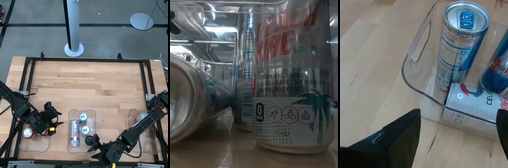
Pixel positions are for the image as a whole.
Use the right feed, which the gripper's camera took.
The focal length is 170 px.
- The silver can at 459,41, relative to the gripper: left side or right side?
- right
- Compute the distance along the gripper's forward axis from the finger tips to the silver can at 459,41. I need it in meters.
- 0.098 meters
